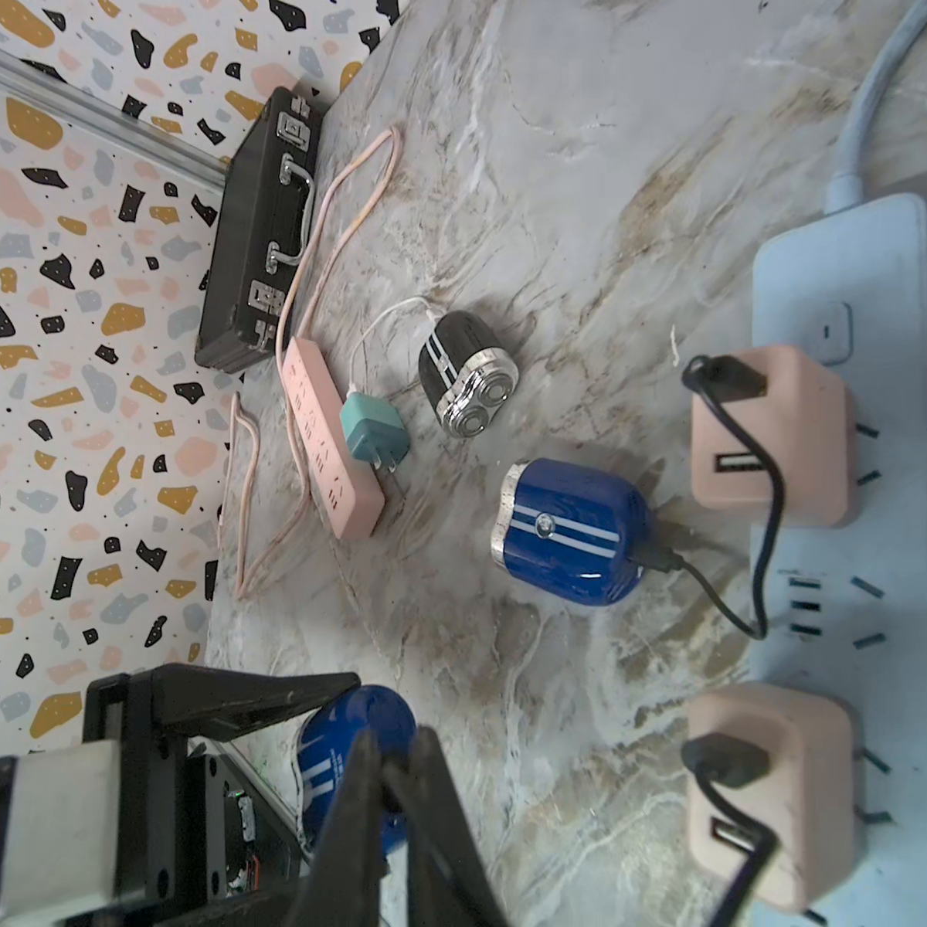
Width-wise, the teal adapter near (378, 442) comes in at 5.5 centimetres.
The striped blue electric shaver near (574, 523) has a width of 6.2 centimetres.
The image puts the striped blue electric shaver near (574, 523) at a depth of 21.9 centimetres.
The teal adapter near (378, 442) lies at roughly 36.9 centimetres from the camera.
